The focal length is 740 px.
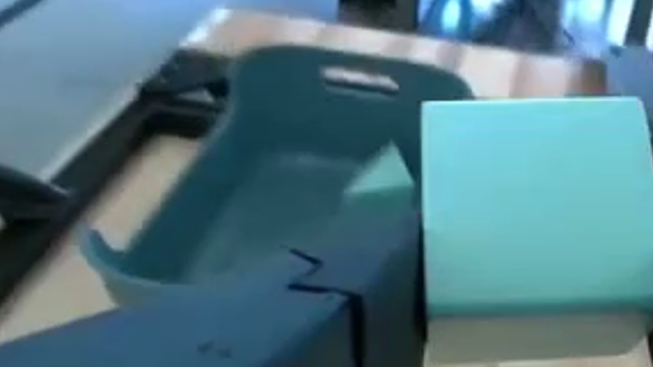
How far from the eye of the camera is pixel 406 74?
1.442ft

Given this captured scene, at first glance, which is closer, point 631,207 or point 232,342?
point 232,342

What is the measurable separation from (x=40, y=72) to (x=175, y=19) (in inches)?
18.14

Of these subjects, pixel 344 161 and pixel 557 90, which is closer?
pixel 344 161

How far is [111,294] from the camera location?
321 millimetres

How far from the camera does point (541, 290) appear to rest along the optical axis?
0.292 feet

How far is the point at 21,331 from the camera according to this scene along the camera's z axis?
0.391 m

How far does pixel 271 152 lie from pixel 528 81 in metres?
0.224

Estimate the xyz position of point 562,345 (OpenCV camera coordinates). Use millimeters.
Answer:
(33, 22, 101)

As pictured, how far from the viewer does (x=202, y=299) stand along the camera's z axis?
70 millimetres

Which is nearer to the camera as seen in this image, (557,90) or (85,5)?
(557,90)

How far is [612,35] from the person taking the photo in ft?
7.217

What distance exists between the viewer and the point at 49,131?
1981 millimetres

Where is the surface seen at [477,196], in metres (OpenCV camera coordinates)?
(0.020, 0.002, 0.095)

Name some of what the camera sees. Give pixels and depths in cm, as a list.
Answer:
- teal bin (282, 166): 47.3 cm
- held cube (544, 207): 9.3 cm

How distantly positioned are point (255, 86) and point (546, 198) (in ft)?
1.220

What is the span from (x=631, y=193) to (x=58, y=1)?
272.8 cm

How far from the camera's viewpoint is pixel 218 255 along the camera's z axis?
421mm
